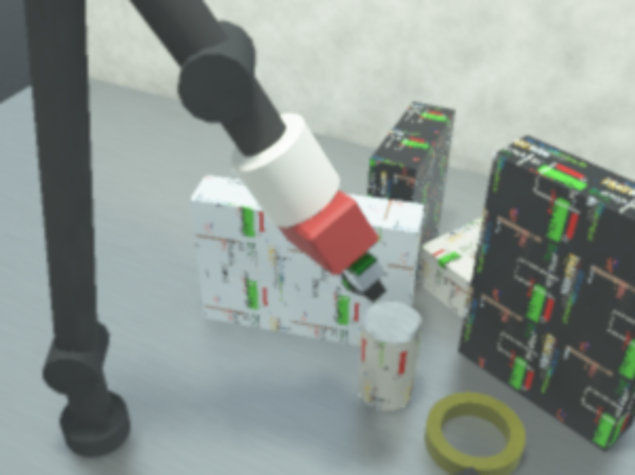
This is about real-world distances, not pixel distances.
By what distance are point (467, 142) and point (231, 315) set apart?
21.33 inches

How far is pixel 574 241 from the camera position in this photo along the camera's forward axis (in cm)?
76.7

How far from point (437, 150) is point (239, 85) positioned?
0.47 meters

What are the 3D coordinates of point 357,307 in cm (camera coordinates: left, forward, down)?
(-4.9, 94.1, 8.6)

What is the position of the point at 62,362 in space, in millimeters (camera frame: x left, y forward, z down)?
(257, 745, 125)

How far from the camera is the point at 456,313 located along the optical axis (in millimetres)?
1033

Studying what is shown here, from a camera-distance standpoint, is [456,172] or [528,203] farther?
[456,172]

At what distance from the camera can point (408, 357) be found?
33.21 inches

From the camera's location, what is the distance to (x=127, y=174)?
1303 mm

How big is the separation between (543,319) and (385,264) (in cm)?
18.4

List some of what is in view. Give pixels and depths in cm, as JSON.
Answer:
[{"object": "box", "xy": [283, 277], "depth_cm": 94.0}]

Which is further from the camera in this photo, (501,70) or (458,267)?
(501,70)

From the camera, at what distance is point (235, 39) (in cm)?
59.3

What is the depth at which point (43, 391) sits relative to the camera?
2.987 ft

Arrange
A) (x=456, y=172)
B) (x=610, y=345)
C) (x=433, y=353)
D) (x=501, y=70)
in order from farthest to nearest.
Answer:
(x=456, y=172) → (x=501, y=70) → (x=433, y=353) → (x=610, y=345)

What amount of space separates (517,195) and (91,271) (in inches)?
17.12

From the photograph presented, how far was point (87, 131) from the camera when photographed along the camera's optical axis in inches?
24.33

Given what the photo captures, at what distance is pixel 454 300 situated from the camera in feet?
3.37
